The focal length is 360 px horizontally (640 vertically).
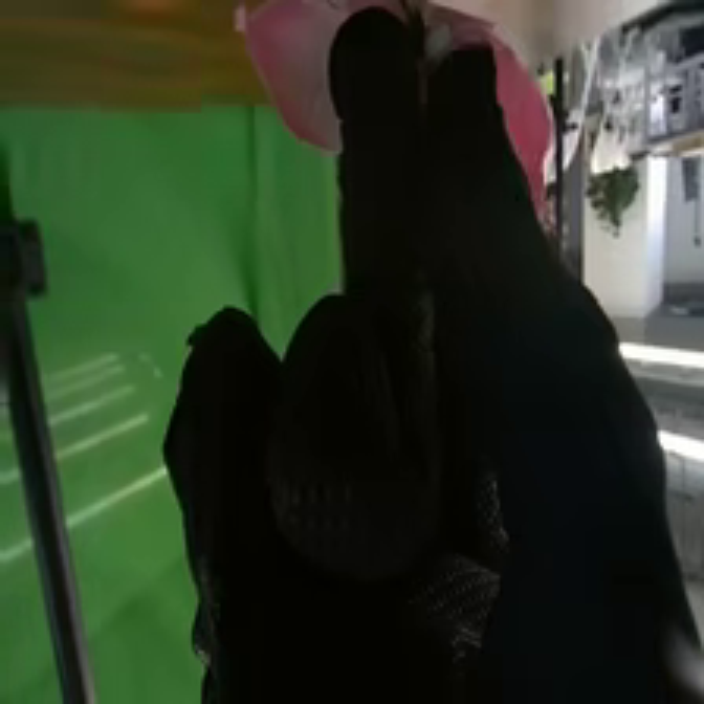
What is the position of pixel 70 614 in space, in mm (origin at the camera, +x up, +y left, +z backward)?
(-116, 222, -275)

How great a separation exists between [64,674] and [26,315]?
0.513ft

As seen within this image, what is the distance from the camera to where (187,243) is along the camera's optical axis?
1.08 meters

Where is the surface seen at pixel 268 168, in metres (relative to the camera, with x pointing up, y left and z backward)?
(0.354, 0.301, -1.232)

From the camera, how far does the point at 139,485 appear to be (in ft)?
3.40

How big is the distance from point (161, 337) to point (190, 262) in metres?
0.15

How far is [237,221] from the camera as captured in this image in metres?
1.18

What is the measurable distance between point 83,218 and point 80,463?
1.194ft

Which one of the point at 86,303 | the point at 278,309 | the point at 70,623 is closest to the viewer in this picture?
the point at 70,623

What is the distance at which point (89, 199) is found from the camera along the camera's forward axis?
91.6 centimetres

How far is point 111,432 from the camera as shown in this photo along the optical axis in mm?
978

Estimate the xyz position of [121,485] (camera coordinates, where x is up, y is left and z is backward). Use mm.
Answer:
(-218, 668, -1003)

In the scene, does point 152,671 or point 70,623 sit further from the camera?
point 152,671

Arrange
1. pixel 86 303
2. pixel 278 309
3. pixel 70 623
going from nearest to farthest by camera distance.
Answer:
pixel 70 623 < pixel 86 303 < pixel 278 309

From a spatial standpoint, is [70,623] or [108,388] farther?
[108,388]

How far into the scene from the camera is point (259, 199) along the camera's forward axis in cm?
121.6

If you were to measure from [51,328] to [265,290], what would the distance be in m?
0.58

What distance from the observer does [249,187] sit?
1198mm

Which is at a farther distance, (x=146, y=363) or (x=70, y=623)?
(x=146, y=363)

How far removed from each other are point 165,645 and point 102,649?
0.17 metres

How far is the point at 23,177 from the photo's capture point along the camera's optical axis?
0.84m

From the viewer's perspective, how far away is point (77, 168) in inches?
35.27

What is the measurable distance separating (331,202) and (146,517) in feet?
2.91
